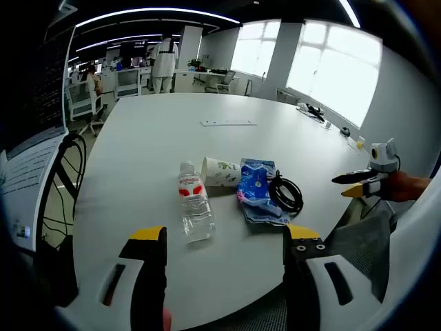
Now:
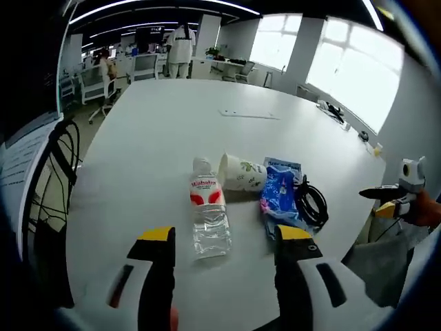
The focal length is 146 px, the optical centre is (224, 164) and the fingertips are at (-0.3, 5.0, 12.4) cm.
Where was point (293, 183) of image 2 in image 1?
[267, 177]
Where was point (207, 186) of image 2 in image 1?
[191, 182]
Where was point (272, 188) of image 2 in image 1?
[248, 183]
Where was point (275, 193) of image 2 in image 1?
[251, 186]
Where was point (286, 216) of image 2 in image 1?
[259, 202]
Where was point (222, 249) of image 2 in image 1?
[207, 233]
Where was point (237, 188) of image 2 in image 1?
[216, 184]
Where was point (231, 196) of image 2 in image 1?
[213, 191]
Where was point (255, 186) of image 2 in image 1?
[232, 181]
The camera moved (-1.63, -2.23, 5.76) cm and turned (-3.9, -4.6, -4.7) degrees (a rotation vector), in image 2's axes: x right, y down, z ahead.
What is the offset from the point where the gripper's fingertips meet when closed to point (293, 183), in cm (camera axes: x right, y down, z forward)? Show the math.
Same point in image 1: (267, 177)
Lens distortion: too large to triangulate
Depth: about 28.4 cm
Right of the camera: about 14.7 cm
Down from the camera: about 4.0 cm
From the fingertips = (right, down, depth) - fingertips = (14.7, 4.0, 28.4) - (-0.3, 5.0, 12.4) = (15.0, -1.0, 16.0) cm
Between the fingers? no
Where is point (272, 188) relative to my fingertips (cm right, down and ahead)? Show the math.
Same point in image 1: (248, 183)
Lens distortion: too large to triangulate
Depth: about 28.5 cm
Right of the camera: about 9.7 cm
Down from the camera: about 4.9 cm
From the fingertips = (right, down, depth) - fingertips = (9.7, 4.9, 28.5) - (-0.3, 5.0, 12.4) = (10.0, -0.1, 16.1) cm
Between the fingers? no
